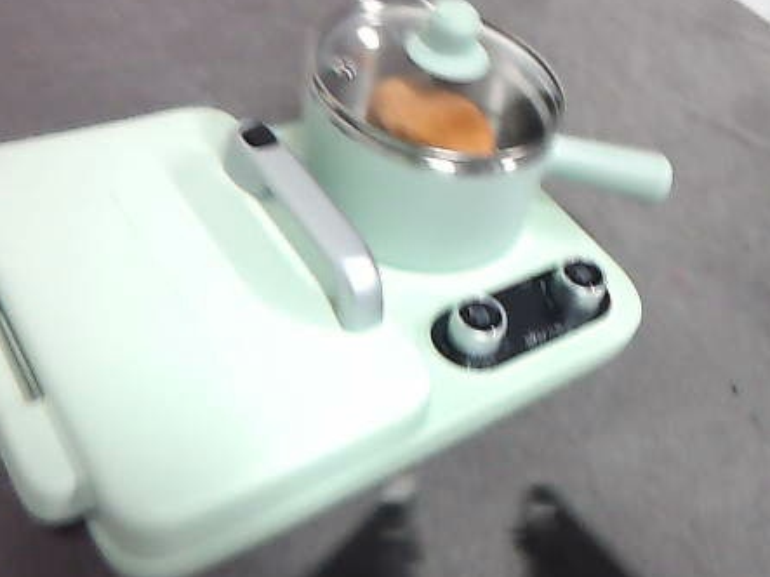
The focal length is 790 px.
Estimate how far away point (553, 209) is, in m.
0.565
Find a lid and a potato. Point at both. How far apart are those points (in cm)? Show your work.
Lid: pixel (452, 32), depth: about 44.1 cm
Potato: pixel (431, 115), depth: about 46.0 cm
Difference in the image plane: about 4.3 cm
Depth difference = 46.0 - 44.1 = 1.9 cm
Total distance = sqrt(difference in the image plane^2 + depth difference^2) = sqrt(4.3^2 + 1.9^2) = 4.7 cm
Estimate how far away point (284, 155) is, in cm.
42.3
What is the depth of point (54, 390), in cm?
35.1
